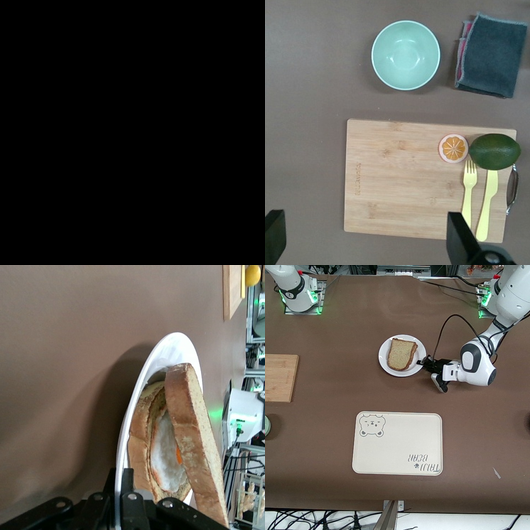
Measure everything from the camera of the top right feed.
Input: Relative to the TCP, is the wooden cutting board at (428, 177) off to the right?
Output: Yep
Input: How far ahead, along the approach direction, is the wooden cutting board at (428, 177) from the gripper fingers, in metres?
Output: Counting only the direction the gripper points, the wooden cutting board at (428, 177) is ahead of the jaw tips by 0.372 m.
